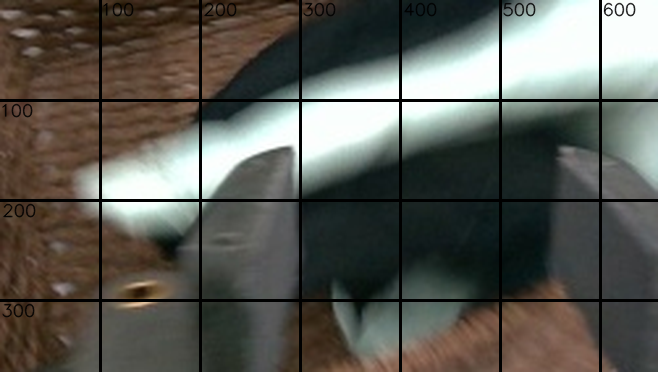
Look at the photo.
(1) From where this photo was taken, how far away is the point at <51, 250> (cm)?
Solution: 26.6 centimeters
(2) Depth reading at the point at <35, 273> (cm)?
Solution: 24.4 centimeters
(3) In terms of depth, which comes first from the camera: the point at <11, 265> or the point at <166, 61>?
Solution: the point at <11, 265>
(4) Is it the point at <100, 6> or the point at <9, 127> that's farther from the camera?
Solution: the point at <100, 6>
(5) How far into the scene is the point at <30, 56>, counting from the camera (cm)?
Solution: 32.1 centimeters
